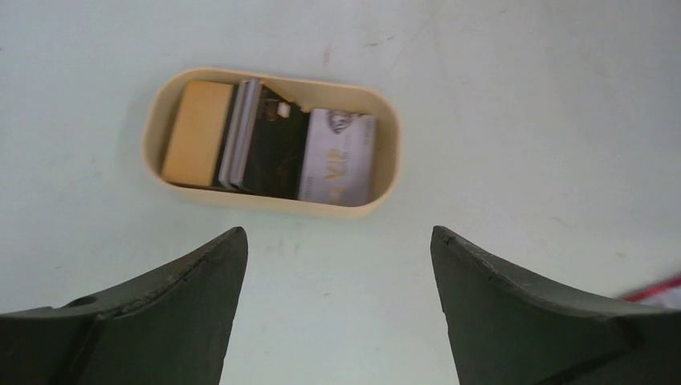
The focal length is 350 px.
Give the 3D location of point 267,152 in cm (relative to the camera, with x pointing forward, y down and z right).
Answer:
(26.2, -3.1, -5.6)

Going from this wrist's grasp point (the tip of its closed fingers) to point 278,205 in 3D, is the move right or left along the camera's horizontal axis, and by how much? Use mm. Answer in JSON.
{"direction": "left", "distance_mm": 46}

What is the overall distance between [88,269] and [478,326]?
0.28m

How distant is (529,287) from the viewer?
0.08m

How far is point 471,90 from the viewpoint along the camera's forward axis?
332 mm

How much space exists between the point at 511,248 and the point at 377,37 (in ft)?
0.77

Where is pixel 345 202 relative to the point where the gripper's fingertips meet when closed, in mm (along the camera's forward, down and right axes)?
(126, -11, 4)

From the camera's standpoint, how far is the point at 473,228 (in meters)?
0.29

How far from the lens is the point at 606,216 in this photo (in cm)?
30.6

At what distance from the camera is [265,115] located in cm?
26.4

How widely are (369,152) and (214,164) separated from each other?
0.403 feet

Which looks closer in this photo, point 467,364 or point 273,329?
point 467,364

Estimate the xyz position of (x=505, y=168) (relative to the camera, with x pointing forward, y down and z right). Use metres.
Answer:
(0.312, -0.023, 0.148)

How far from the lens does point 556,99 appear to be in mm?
337

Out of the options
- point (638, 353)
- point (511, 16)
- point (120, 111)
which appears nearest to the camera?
point (638, 353)

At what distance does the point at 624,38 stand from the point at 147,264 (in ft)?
1.69

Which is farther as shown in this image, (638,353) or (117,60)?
(117,60)

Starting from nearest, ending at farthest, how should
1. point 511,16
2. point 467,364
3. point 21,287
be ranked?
point 467,364, point 21,287, point 511,16

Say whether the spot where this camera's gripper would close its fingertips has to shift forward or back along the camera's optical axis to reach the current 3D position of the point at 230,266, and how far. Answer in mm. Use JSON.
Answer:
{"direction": "back", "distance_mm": 23}

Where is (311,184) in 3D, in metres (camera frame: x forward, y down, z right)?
(0.278, -0.007, -0.025)

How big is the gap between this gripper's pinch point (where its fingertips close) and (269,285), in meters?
0.14

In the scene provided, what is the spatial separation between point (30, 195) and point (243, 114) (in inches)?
7.32

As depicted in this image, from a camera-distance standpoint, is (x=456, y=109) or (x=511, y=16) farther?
(x=511, y=16)

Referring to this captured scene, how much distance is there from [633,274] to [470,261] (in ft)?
0.94

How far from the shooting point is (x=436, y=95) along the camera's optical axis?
1.075 feet

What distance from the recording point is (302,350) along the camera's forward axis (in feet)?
0.85

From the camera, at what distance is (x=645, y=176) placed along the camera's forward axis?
32.0 cm
